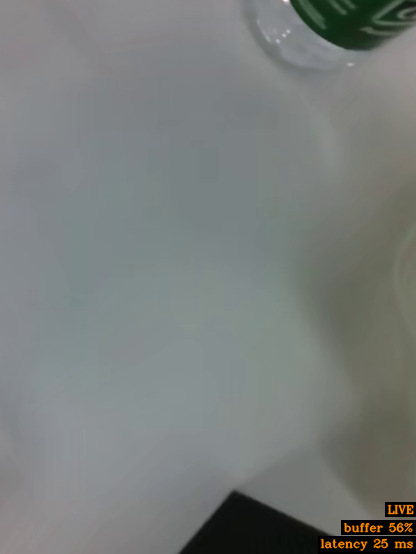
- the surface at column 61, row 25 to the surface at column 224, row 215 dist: 88 mm
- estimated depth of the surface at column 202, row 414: 242 mm
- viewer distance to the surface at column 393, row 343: 279 mm
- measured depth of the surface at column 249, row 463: 248 mm
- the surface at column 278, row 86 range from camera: 268 mm
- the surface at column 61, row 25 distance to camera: 235 mm
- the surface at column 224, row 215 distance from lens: 253 mm
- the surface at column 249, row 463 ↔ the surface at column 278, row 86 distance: 146 mm
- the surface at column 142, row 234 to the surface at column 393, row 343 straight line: 116 mm
